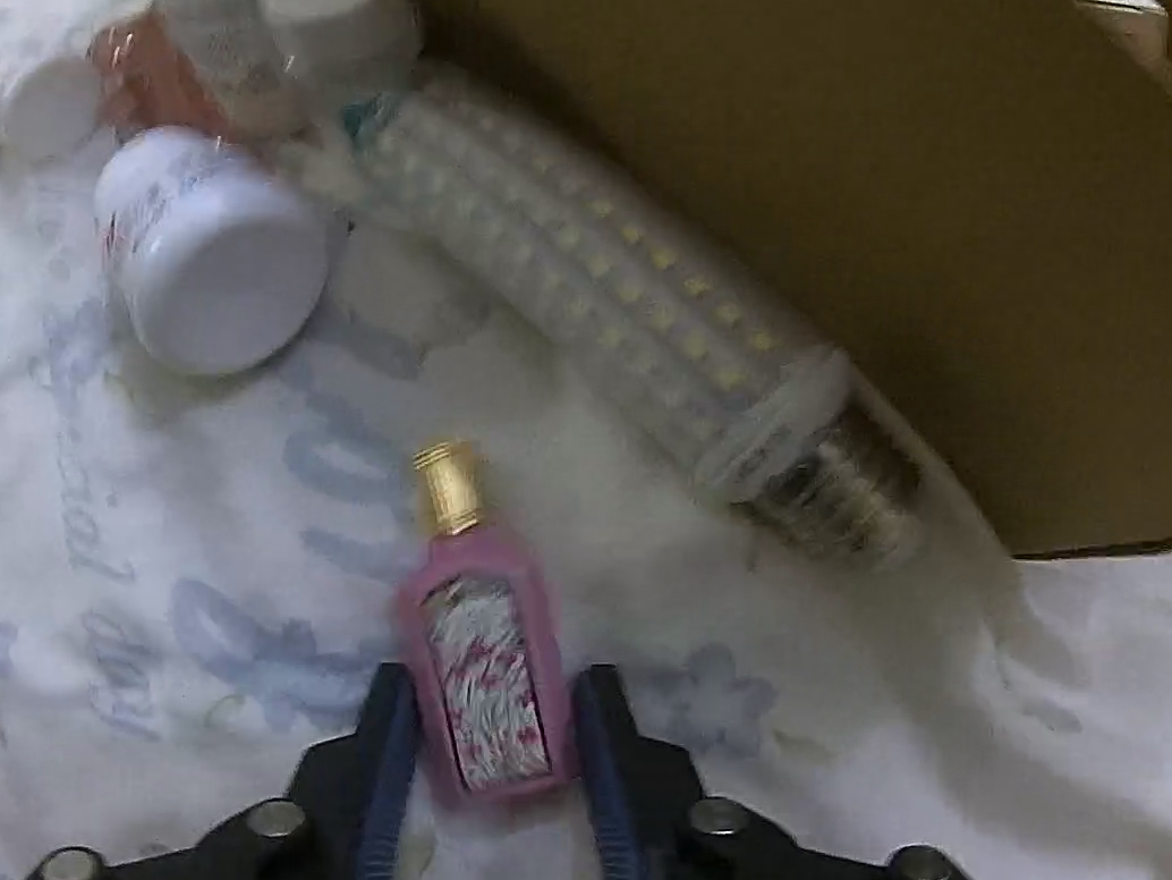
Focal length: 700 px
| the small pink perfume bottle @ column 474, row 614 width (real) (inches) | 1 |
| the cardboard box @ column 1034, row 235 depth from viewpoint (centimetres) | 5 |
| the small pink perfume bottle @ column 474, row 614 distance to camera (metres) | 0.11 |
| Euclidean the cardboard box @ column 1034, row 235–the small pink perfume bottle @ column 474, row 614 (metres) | 0.09 |
